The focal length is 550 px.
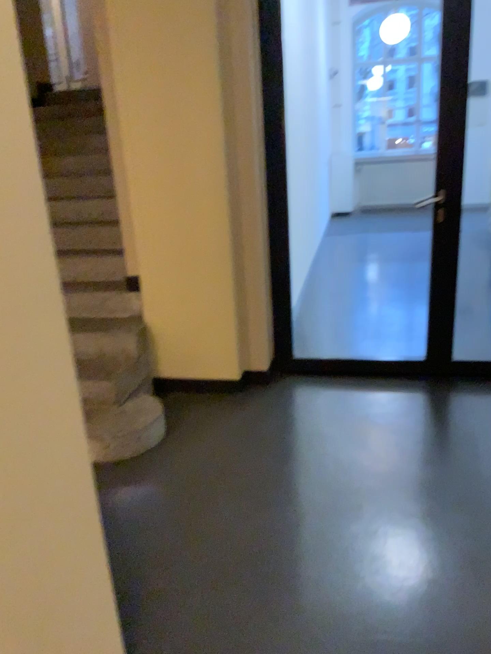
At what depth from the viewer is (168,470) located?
255 centimetres

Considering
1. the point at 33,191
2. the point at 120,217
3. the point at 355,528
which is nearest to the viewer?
the point at 33,191

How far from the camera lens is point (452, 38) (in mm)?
2758

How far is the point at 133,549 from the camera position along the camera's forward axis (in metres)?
2.04

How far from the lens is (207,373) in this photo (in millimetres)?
3281

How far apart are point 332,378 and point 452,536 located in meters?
1.48

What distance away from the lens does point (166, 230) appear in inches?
118

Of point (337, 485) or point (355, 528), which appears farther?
point (337, 485)

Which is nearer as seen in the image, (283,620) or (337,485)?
(283,620)

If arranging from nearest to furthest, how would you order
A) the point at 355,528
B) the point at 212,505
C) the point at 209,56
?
the point at 355,528
the point at 212,505
the point at 209,56

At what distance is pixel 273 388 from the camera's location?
131 inches

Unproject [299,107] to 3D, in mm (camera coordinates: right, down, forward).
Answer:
(306, -1187, 3062)

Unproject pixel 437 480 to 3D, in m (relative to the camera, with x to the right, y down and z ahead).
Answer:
(0.83, 0.69, 2.37)

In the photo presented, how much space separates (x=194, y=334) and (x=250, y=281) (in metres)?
0.45

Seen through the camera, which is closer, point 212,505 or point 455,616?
point 455,616

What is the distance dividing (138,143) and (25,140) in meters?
2.10

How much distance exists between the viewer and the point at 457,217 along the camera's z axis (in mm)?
3047

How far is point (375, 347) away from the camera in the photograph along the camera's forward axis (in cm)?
359

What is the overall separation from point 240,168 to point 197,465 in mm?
1556

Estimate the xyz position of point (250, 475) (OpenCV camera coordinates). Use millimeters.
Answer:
(28, 702, 2477)

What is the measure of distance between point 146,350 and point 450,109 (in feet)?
6.84

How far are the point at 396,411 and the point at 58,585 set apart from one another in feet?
7.36

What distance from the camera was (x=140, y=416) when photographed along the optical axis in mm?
2760
